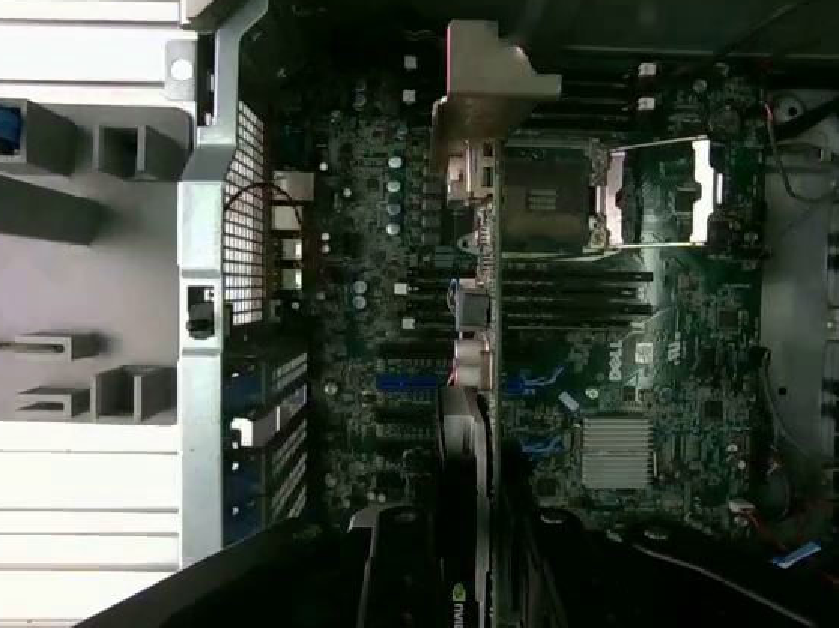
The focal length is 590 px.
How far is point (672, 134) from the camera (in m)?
0.37
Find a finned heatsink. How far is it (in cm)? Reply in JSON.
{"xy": [617, 451], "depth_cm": 37.0}
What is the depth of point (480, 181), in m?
0.14
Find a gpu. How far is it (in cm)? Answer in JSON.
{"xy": [466, 458], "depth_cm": 14.0}
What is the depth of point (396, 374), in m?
0.37
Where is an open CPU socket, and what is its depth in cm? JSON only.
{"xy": [602, 196], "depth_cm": 36.3}
